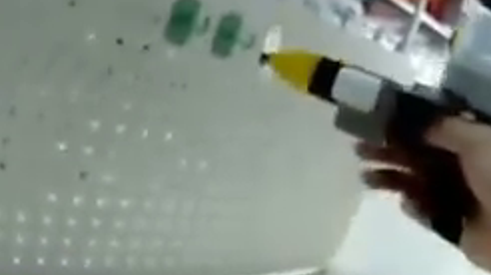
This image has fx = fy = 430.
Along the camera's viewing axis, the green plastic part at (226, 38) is 40.8 centimeters out.
